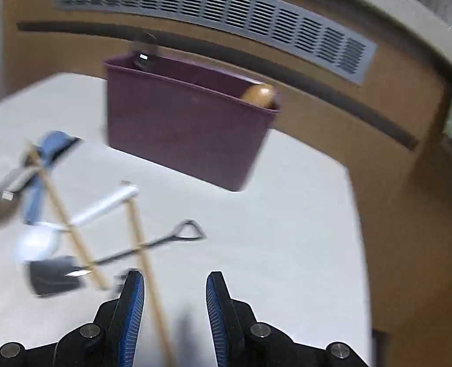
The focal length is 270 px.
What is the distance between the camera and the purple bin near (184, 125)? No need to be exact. about 27 centimeters
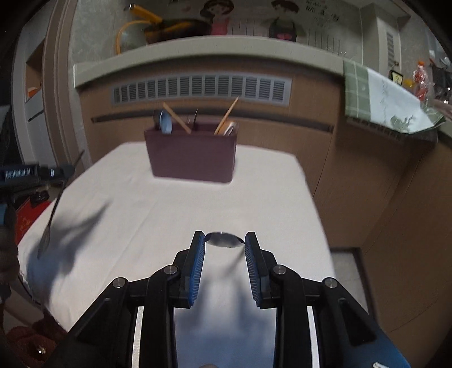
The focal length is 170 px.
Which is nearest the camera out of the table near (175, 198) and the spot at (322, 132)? the table near (175, 198)
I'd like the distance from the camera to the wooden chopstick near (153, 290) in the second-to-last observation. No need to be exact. about 18 centimeters
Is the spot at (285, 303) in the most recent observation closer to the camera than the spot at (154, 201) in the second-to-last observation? yes
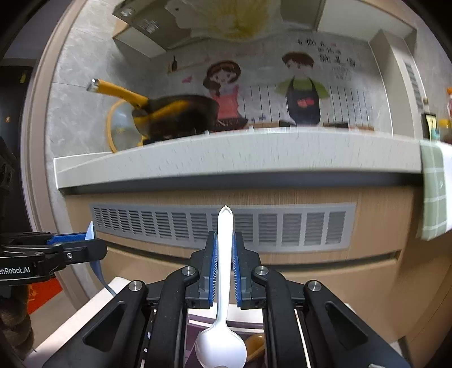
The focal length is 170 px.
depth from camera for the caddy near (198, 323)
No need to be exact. about 18 centimeters
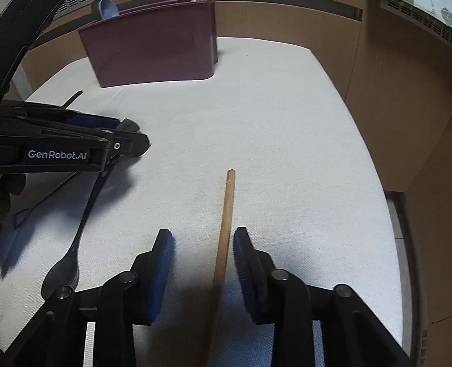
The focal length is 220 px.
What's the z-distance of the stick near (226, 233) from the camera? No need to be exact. about 13 centimeters
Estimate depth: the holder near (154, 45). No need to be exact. about 22 centimeters
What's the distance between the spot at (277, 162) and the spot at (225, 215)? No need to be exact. about 6 centimeters
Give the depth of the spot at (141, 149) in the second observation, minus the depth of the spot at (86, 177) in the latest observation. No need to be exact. 33 centimeters
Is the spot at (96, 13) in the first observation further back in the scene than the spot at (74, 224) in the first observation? yes
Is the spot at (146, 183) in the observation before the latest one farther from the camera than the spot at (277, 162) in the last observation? yes
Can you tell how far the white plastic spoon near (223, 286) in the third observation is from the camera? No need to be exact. about 11 centimeters
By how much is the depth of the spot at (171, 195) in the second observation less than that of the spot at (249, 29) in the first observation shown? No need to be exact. 6 centimeters
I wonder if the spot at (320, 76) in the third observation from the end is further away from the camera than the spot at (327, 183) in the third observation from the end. no
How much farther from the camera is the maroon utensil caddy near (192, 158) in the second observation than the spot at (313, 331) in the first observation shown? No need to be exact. 13 centimeters
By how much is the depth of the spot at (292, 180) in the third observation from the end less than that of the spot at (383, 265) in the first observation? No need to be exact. 18 centimeters
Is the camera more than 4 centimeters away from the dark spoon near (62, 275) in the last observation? yes
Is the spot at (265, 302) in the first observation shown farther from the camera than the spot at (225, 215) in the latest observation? yes
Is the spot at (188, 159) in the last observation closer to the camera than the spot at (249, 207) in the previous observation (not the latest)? yes
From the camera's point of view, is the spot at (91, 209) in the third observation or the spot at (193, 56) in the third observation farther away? the spot at (193, 56) in the third observation
